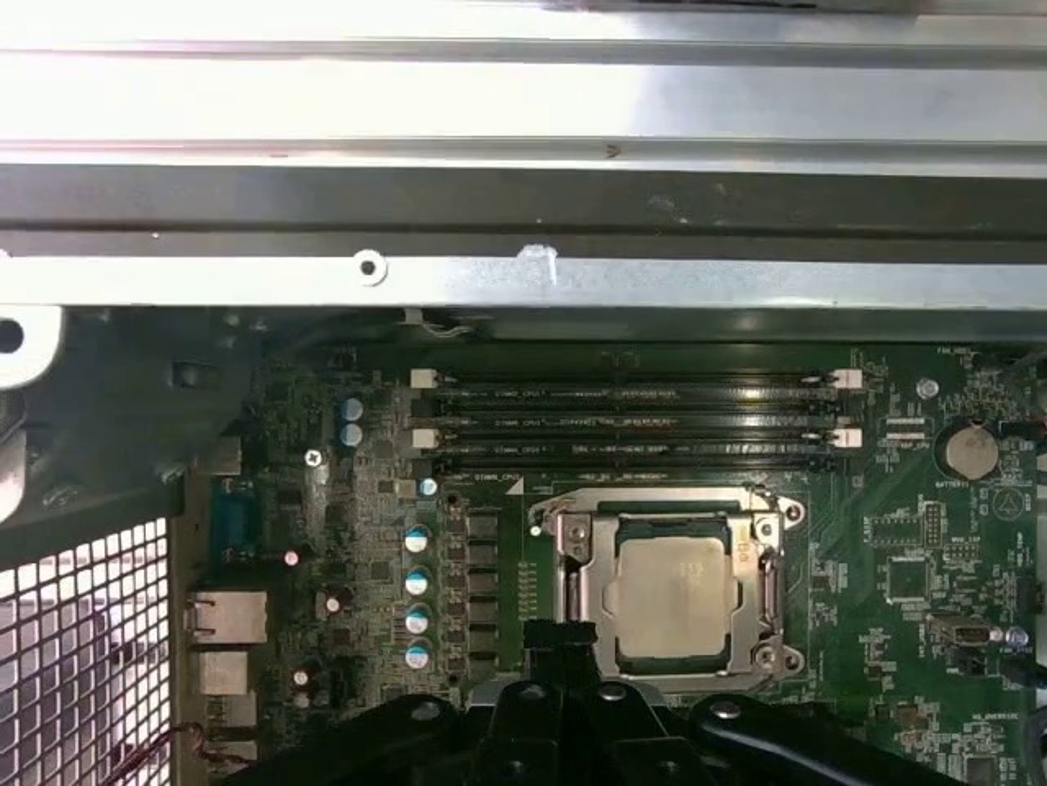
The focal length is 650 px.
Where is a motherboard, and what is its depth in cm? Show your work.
Position in the image: (790, 523)
Endpoints: (209, 537), (1035, 568)
Apparent size = sqrt((1035 - 209)^2 + (568 - 537)^2) = 827 px
True size ≈ 30.7 cm
Depth = focal length * true size / apparent size = 650 * 30.7 / 827 = 24.1 cm
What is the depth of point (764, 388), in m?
0.240
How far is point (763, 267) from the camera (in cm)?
9.0
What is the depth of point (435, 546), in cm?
23.8
